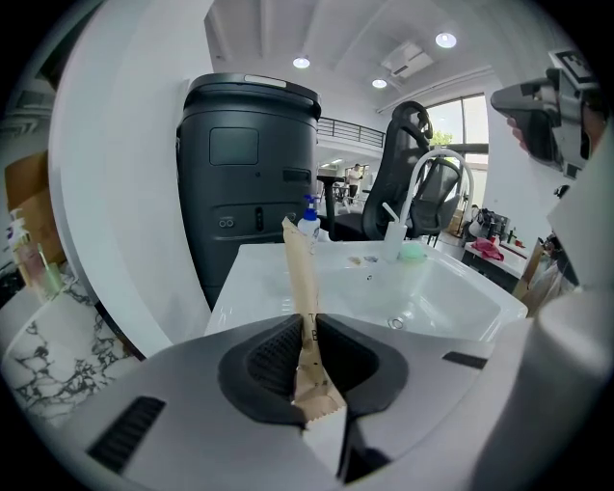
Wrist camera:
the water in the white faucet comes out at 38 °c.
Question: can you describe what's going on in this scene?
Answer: a gripper is holding a thin tan strip in front of a white sink with a curved white faucet. behind the sink there's a big dark plastic bin or case and some black office chairs, in a bright room with ceiling lights and a large window. off to the left there's a white and black marbled surface with some bottles on it.

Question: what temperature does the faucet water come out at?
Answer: 38 °c

Question: Tell me how far into the scene the point at (360, 140) sits, measured from the camera. Measure in inches. Return JSON.
Answer: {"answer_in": 193.9}

Question: How far are the spot at (299, 278) and the point at (360, 140) from each other in inches? Return JSON.
Answer: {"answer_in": 268.7}

Question: Is the point at (433, 177) located more distant from the camera compared to the point at (230, 149)? Return JSON.
Answer: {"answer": true}

Question: How far is the spot at (299, 278) from me, looking through this camera in inches? Return JSON.
Answer: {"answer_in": 4.4}

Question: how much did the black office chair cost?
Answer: i can't tell the price of the chair from a photo.

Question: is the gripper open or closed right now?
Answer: it's closed on a thin tan strip that looks like paper or cardboard.

